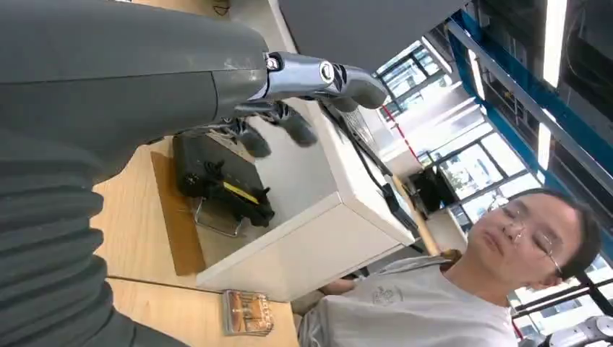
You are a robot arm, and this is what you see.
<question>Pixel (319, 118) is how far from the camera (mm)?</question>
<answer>366 mm</answer>
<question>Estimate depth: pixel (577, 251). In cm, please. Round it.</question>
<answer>47 cm</answer>
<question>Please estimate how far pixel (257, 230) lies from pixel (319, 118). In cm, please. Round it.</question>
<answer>28 cm</answer>
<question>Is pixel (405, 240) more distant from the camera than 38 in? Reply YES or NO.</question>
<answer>NO</answer>
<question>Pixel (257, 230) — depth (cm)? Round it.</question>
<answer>56 cm</answer>
